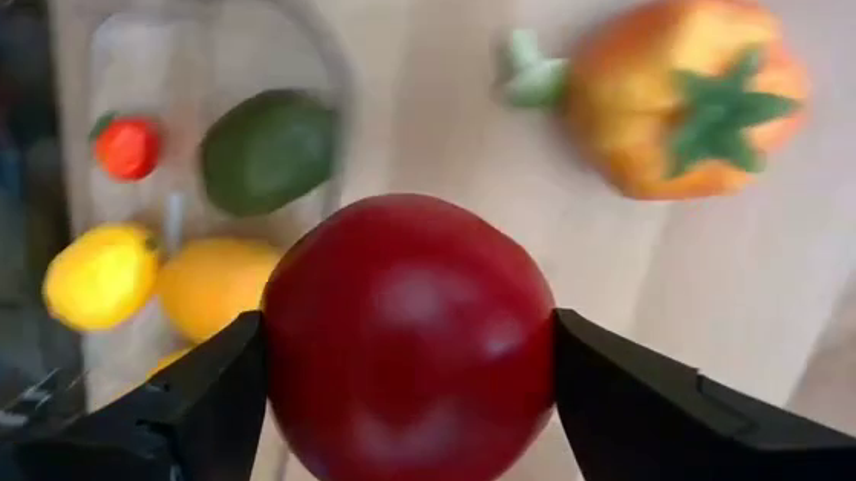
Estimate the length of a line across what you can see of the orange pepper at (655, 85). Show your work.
Real size ≈ 7.7 cm
Opposite edges: (636, 6), (683, 199)
Size in the image = √((683 - 636)² + (199 - 6)²) = 199 px
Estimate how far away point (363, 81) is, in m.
0.25
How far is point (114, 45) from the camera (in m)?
0.26
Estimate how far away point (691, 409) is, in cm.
6.4
